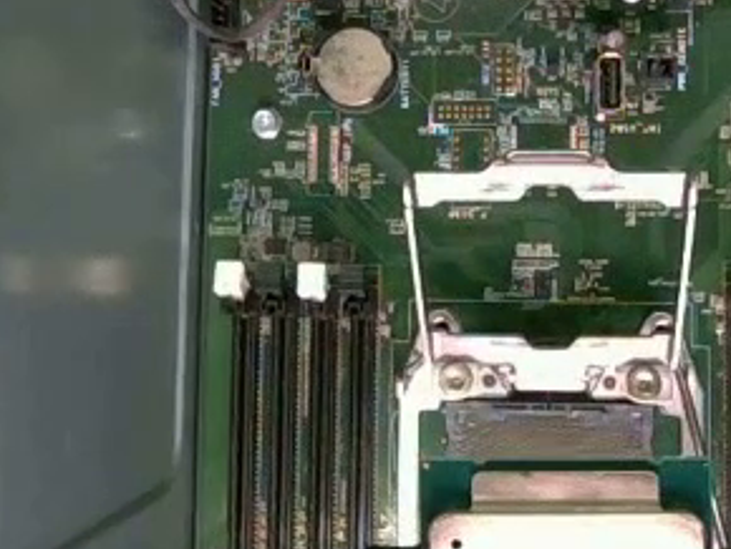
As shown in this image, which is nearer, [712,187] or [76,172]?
[76,172]

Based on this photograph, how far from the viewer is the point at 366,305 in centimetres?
25.6

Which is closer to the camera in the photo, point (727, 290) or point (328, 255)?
point (727, 290)

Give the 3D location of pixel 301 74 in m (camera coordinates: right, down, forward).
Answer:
(-0.017, -0.052, 0.261)

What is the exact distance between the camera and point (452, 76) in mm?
254

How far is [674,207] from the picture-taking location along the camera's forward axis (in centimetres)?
24.4

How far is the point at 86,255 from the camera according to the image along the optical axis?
0.212 metres

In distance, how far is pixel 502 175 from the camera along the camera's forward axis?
245mm

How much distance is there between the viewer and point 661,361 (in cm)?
24.0

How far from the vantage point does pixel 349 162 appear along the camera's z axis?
0.260m

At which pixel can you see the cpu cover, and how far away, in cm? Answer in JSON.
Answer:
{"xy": [548, 182], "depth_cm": 24.4}

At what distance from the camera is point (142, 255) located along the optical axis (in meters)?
0.240

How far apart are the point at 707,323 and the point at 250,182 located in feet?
0.401

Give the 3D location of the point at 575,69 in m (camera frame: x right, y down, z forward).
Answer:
(0.054, -0.052, 0.248)

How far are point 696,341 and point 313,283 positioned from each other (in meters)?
0.096

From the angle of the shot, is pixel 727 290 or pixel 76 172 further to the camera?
pixel 727 290

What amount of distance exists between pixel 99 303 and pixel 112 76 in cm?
4.8

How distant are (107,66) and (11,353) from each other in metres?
0.065
